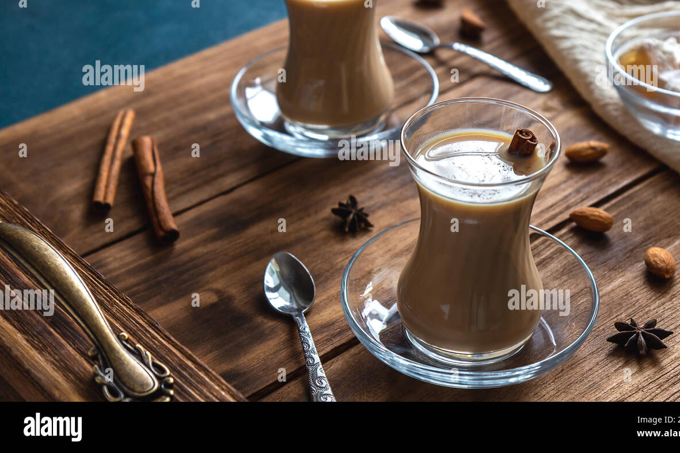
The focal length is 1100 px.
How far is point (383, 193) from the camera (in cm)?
54.4
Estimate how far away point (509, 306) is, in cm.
43.7
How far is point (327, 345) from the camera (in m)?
0.462
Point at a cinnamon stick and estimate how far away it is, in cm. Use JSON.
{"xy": [154, 189], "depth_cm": 54.1}
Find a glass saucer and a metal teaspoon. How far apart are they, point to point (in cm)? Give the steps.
Glass saucer: pixel (498, 373), depth ≈ 42.5 cm
Metal teaspoon: pixel (432, 42), depth ≈ 65.2 cm
Gap in the image plane ≈ 15.6 cm
Depth gap = 65.2 - 42.5 = 22.7 cm
Straight-line distance = √(gap in the image plane² + depth gap²) = √(15.6² + 22.7²) = 27.5 cm
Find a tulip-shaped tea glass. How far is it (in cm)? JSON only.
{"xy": [474, 230], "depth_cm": 42.7}
